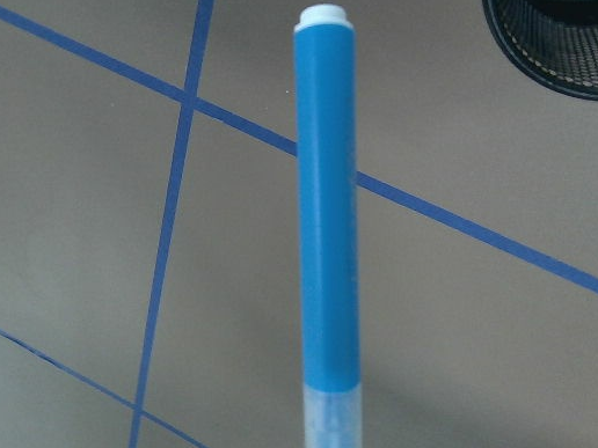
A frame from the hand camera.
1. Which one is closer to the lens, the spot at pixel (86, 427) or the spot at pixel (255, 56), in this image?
The spot at pixel (255, 56)
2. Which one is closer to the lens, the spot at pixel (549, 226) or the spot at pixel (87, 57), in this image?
The spot at pixel (549, 226)
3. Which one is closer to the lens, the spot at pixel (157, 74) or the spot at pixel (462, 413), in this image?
The spot at pixel (157, 74)
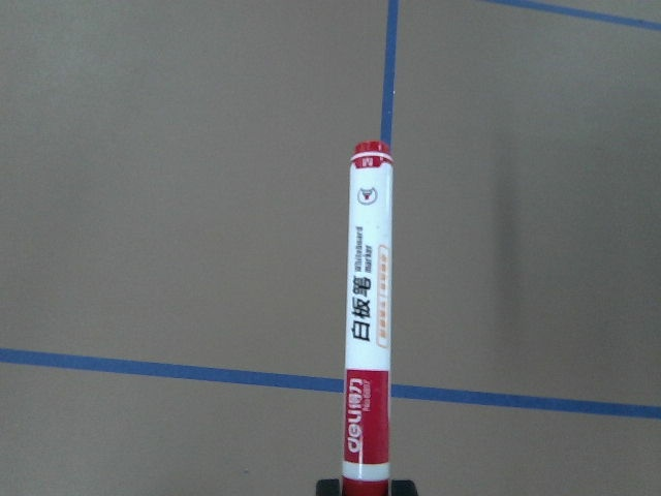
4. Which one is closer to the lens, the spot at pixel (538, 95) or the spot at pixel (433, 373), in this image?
The spot at pixel (433, 373)
